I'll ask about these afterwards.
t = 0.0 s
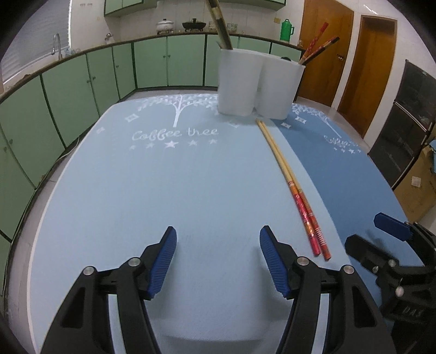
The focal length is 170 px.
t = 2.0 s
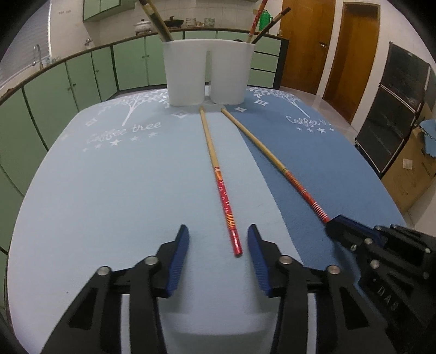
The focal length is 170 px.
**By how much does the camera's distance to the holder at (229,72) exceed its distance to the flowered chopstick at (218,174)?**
~7.1 cm.

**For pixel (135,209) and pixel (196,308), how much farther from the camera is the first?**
~4.6 cm.

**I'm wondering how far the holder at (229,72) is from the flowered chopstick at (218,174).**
~19.2 cm.

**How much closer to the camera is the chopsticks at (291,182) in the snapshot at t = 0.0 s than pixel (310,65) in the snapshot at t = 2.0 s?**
167.1 cm.

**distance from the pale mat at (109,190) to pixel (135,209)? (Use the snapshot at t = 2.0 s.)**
~4.3 cm.

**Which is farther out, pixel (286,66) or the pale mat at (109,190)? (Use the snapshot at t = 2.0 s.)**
Pixel (286,66).

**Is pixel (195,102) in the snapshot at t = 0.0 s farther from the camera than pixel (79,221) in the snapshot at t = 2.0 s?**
Yes.

